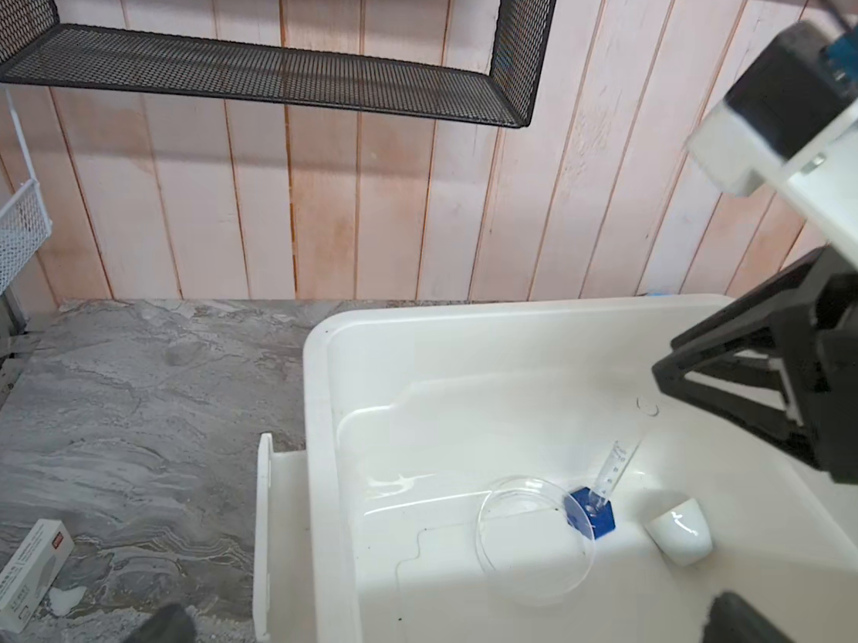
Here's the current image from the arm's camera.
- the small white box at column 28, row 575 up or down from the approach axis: Down
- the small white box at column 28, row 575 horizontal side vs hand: Left
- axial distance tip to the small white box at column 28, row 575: 16.6 cm
